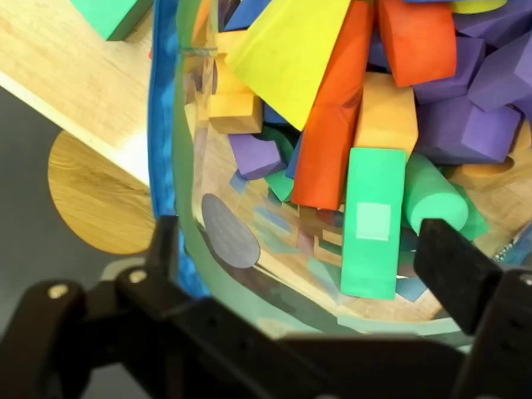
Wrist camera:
> open gripper how much for the long green block at 372,222? Round it.
roughly 4 cm
> longest dimension the long green block at 372,222
Round it.
My estimate is 10 cm.
> Checking: how far is the long green block at 372,222 from my camera right now? Round it.
The camera is 30 cm from the long green block at 372,222.
> Where along the depth axis is the green cylinder at 435,198, counting from the camera? Round it.
29 cm, roughly.
